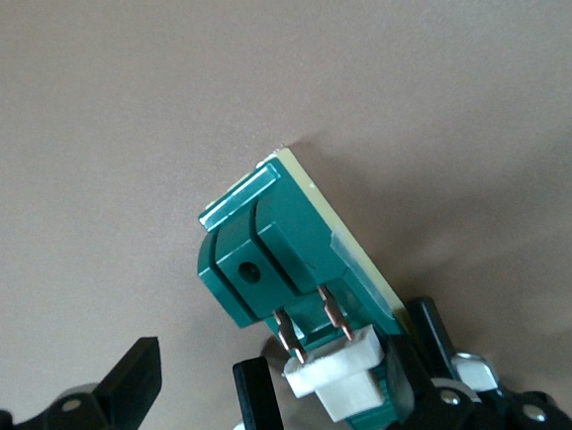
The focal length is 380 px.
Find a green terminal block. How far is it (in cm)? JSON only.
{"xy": [279, 253], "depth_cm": 13.2}
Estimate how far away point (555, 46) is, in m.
0.128
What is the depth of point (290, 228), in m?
0.135
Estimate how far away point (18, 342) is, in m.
0.268
